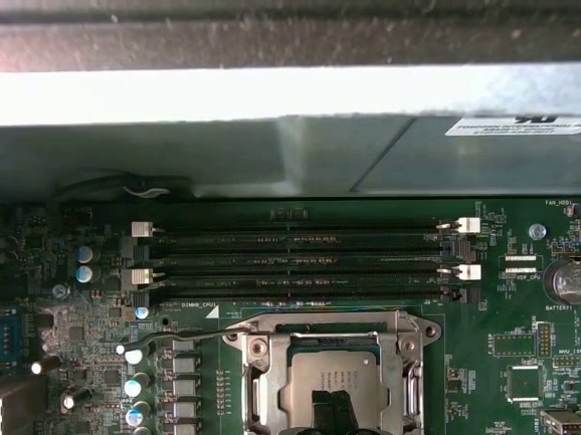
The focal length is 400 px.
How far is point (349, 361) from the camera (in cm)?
18.0
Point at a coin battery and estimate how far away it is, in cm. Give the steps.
Location: (570, 282)
Opposite edges: (569, 258), (569, 304)
Span in pixels = 304 - 258 = 46 px
Physical span ~ 2.1 cm
Distance from the camera = focal length * physical span / span in pixels = 400 * 2.1 / 46 = 18.3 cm
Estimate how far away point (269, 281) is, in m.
0.187
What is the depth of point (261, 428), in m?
0.182
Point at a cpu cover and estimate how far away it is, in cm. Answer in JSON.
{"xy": [253, 386], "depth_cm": 18.4}
